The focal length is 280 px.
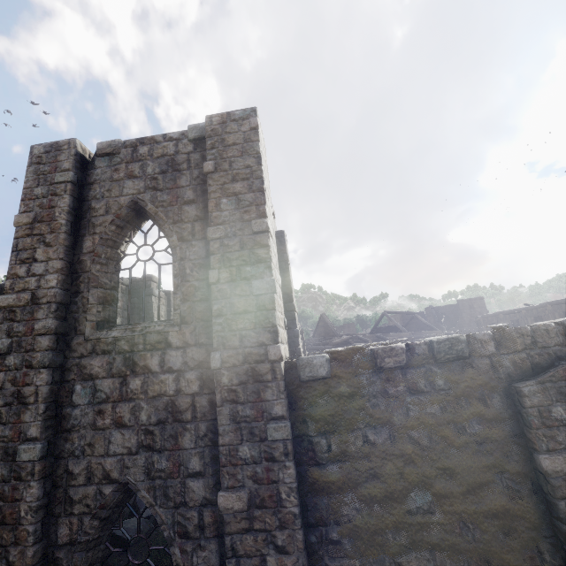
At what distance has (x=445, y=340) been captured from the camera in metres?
5.35

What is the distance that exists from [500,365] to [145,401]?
6.81m

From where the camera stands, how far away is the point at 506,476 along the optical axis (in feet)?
15.8

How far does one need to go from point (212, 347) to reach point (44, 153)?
263 inches

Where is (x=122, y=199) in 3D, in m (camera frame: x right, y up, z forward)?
(-3.94, 2.05, 6.95)

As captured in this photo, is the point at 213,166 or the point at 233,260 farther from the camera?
the point at 213,166

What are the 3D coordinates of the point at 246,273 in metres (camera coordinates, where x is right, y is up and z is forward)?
(-0.75, 0.19, 5.82)

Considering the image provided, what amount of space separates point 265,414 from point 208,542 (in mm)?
2403

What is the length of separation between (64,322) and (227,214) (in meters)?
4.25

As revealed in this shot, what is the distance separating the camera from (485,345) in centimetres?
531

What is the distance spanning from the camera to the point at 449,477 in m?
4.86

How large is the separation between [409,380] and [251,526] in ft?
12.1

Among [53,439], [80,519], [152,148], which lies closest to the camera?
[80,519]

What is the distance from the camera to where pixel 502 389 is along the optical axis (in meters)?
5.12

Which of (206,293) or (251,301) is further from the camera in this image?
(206,293)

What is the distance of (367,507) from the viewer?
4895 mm

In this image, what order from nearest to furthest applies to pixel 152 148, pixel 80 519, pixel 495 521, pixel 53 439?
pixel 495 521
pixel 80 519
pixel 53 439
pixel 152 148

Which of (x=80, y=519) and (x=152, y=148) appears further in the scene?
(x=152, y=148)

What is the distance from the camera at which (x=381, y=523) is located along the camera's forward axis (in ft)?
15.8

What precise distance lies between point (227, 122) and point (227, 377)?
5.84 m

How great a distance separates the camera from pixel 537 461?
4.62 m

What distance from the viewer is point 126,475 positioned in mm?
5316

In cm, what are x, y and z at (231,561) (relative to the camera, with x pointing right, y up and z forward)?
(-84, -452, 460)
